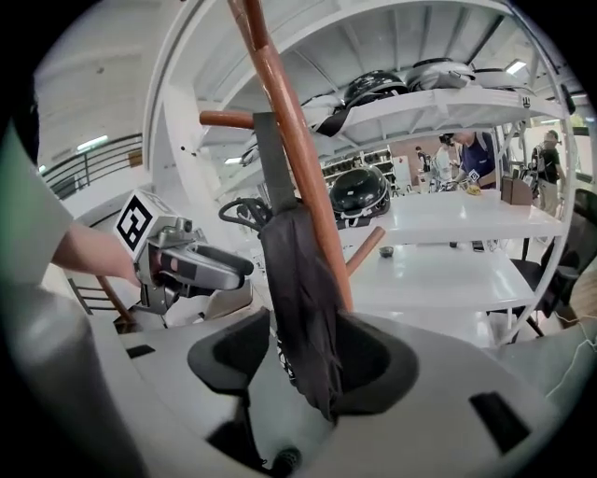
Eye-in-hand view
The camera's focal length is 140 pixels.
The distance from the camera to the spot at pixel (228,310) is 0.876 m.
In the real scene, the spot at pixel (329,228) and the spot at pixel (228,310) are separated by 1.023 m, point to point.
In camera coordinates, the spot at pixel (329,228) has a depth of 0.157 m.
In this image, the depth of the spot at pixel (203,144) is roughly 0.850 m.
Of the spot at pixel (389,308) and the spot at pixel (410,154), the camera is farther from the spot at pixel (410,154).
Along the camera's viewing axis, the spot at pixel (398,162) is 4.032 m out.
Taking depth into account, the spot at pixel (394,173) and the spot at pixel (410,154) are 0.900 m apart.
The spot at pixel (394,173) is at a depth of 4.249 m.
